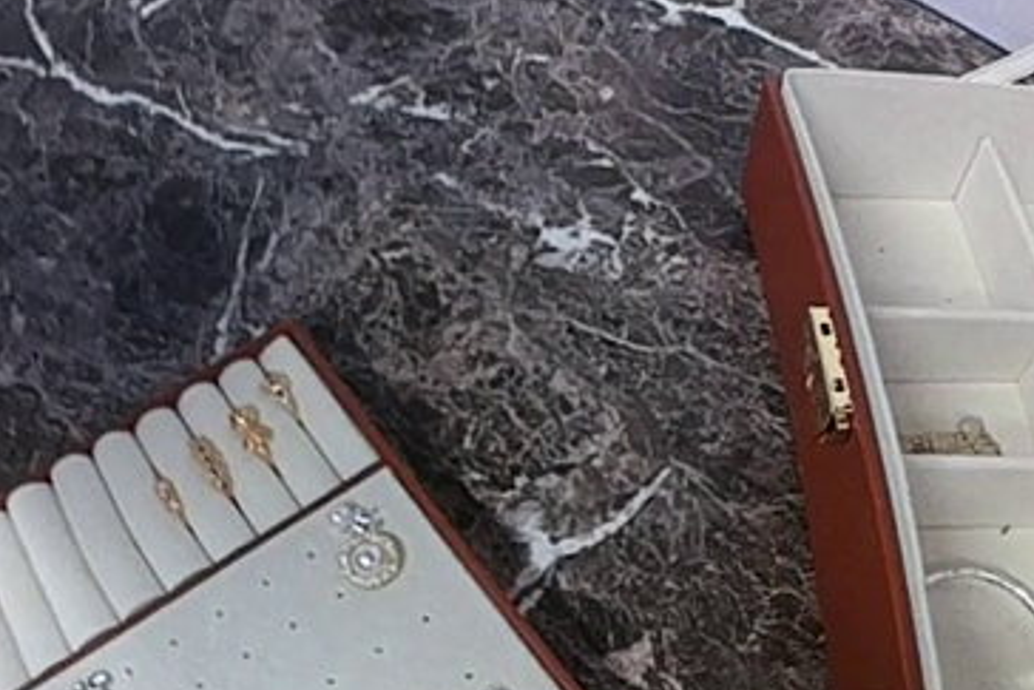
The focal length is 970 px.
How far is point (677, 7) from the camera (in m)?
0.410
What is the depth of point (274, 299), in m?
0.331
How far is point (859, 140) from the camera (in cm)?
30.9
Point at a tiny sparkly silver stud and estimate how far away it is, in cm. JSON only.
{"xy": [373, 557], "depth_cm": 25.1}
